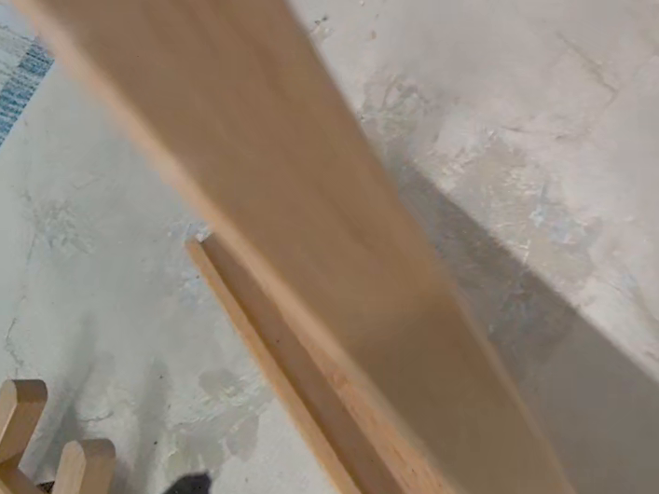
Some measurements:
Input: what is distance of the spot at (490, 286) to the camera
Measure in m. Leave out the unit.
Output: 0.227
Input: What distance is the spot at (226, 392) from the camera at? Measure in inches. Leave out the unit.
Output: 12.1
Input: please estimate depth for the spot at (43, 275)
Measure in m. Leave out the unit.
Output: 0.435
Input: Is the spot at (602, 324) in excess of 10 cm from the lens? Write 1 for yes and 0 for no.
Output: 1
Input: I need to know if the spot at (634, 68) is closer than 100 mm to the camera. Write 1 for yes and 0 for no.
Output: 0
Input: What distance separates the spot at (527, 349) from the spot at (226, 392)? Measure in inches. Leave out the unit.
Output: 5.8
